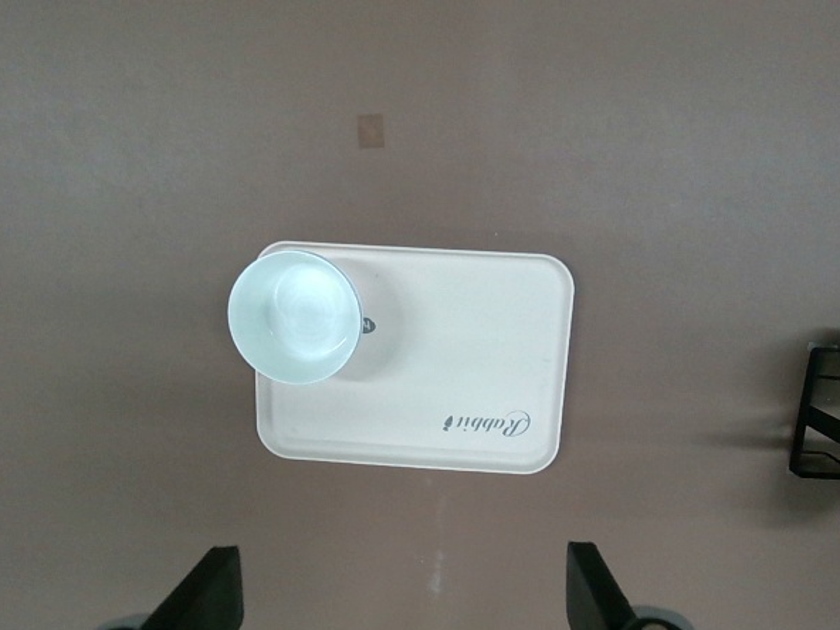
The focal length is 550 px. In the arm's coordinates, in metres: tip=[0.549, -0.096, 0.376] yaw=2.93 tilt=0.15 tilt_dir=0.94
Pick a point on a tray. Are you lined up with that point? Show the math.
Tray: pixel (466, 355)
Going straight down, the gripper lands at: (454, 323)
Offset right in the image: about 0.011 m
Offset up in the image: about -0.032 m
Image right, in the arm's axes = (cos(yaw), sin(yaw)) = (cos(2.93), sin(2.93)) = (-0.978, 0.210)
Image up, in the arm's axes = (-sin(yaw), cos(yaw)) = (-0.210, -0.978)
Move = offset right * image right + offset up * image up = 0.011 * (-0.978, 0.210) + (-0.032) * (-0.210, -0.978) = (-0.004, 0.034) m
Target = tip + move = (0.549, -0.096) + (-0.004, 0.034) = (0.545, -0.062) m
Length of the move = sqrt((-0.004)^2 + 0.034^2) = 0.034 m
Lined up (within 0.02 m)? 0.034 >= 0.02, so no
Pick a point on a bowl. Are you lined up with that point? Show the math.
Bowl: pixel (295, 317)
Going straight down, the gripper lands at: (454, 323)
Offset right in the image: about -0.153 m
Offset up in the image: about 0.010 m
Image right, in the arm's axes = (cos(yaw), sin(yaw)) = (cos(2.93), sin(2.93)) = (-0.978, 0.210)
Image up, in the arm's axes = (-sin(yaw), cos(yaw)) = (-0.210, -0.978)
Move = offset right * image right + offset up * image up = -0.153 * (-0.978, 0.210) + 0.010 * (-0.210, -0.978) = (0.148, -0.042) m
Target = tip + move = (0.549, -0.096) + (0.148, -0.042) = (0.697, -0.138) m
Length of the move = sqrt(0.148^2 + (-0.042)^2) = 0.154 m
Lined up (within 0.02 m)? 0.154 >= 0.02, so no
